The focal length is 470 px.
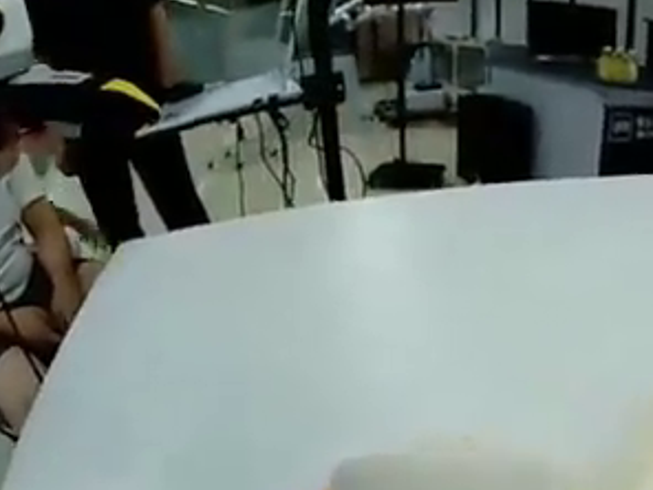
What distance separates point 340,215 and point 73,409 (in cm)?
37.3

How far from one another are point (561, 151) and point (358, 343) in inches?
84.97

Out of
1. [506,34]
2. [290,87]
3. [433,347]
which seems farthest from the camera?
[506,34]

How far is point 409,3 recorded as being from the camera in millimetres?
2402

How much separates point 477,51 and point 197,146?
3.058 meters

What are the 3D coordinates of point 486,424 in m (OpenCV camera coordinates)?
(0.093, 0.108, 0.252)

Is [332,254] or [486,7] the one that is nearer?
[332,254]

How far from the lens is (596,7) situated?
2234 mm

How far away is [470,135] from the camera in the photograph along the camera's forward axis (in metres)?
2.597

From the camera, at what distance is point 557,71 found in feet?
7.063

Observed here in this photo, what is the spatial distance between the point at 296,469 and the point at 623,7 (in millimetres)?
4571

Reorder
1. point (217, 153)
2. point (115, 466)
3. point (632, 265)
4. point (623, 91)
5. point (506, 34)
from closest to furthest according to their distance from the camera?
1. point (115, 466)
2. point (632, 265)
3. point (623, 91)
4. point (217, 153)
5. point (506, 34)

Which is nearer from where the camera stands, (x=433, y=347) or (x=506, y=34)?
(x=433, y=347)

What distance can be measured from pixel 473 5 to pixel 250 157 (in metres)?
3.586

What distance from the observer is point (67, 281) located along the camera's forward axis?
3.060 ft

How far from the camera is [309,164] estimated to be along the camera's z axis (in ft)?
11.350

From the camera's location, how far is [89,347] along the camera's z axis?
0.387 metres

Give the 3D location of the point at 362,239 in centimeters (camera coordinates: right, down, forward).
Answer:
(3.9, -0.6, 50.1)

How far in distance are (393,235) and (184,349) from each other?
0.253 m

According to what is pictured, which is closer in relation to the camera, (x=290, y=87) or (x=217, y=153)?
(x=290, y=87)

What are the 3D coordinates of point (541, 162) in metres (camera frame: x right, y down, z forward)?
(1.134, -0.469, 2.294)

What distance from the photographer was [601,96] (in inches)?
67.35

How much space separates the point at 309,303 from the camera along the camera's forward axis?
15.89 inches
